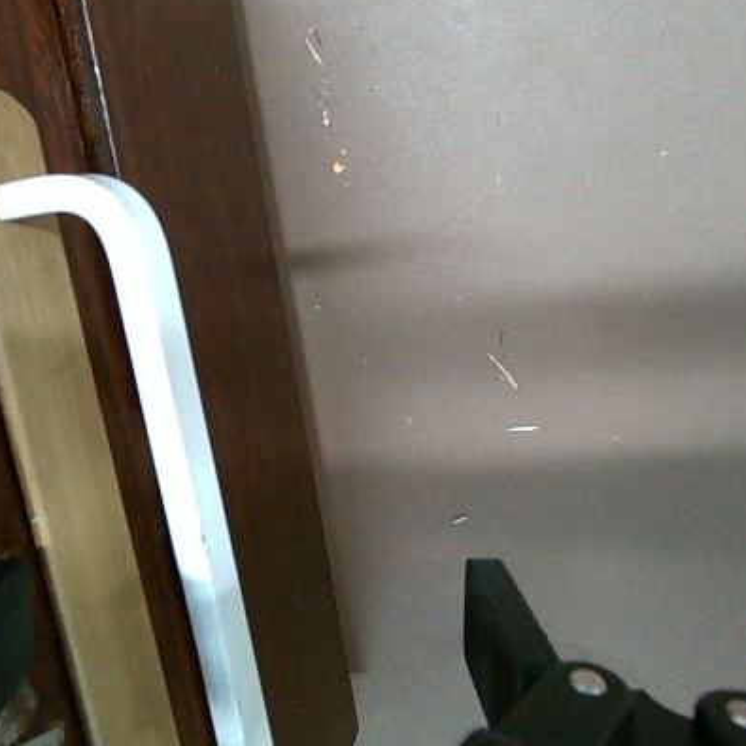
Wrist-cam up/down from the tool axis toward the handle seen at x=240, y=643	Down.
sideways alignment to the handle seen at x=240, y=643	2 mm left.
lateral move to align with the brass plate seen at x=44, y=406	44 mm left.
Cam-frame fingertip up/down to face the brass plate seen at x=44, y=406	Up.
